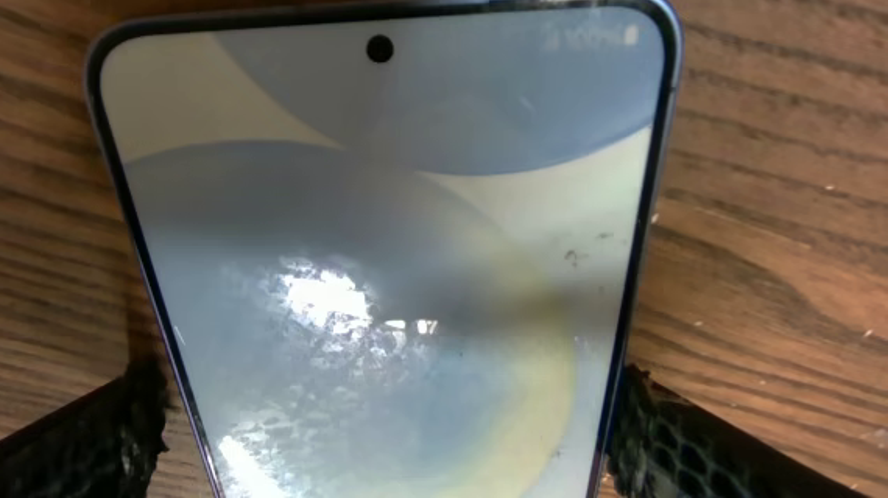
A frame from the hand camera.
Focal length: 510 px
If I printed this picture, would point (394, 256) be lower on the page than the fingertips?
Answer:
No.
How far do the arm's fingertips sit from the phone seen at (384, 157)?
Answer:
4.8 cm from the fingertips.
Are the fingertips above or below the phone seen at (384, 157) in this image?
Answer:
The fingertips appear below the phone seen at (384, 157) in the image.
